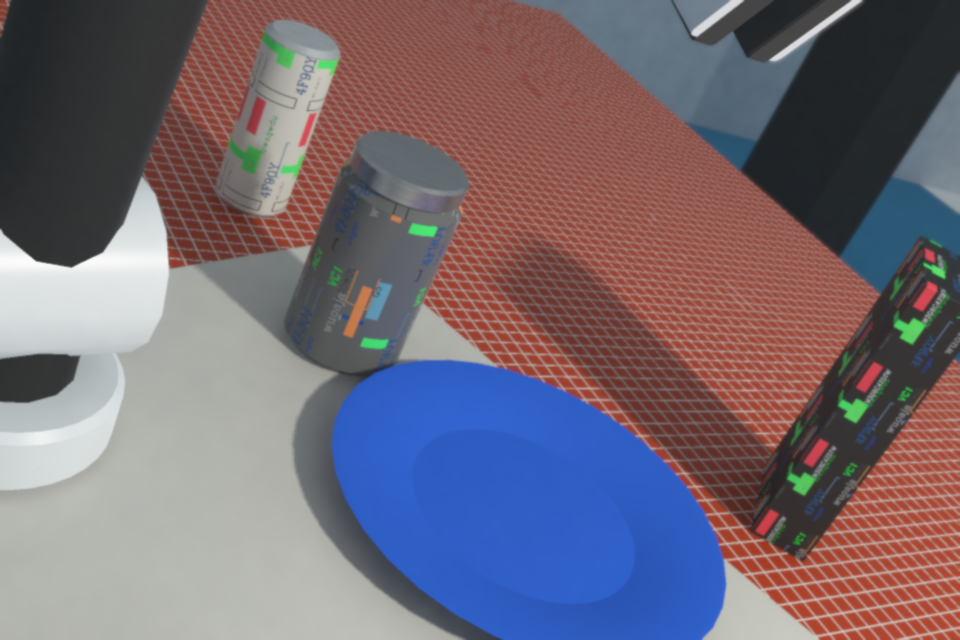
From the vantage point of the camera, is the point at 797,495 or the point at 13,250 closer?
the point at 13,250

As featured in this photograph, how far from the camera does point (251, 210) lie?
0.81 meters

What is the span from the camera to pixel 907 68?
3199mm

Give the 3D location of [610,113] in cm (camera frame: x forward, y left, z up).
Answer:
(137.8, -15.8, 25.1)

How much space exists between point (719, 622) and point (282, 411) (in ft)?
0.90

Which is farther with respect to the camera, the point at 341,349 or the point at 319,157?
the point at 319,157

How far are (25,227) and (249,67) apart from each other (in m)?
0.62

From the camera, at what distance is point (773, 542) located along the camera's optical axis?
0.73m

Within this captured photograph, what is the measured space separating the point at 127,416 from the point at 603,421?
1.001 ft

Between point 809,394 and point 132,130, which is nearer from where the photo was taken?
point 132,130

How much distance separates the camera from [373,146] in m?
0.65

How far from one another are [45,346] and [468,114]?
2.424 ft

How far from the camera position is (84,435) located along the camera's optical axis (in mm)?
524

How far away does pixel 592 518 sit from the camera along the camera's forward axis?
0.67 metres

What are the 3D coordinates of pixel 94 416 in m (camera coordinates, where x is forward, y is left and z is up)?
(0.530, 0.180, -0.045)

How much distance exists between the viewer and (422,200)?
25.09 inches

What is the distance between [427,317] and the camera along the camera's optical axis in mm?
797
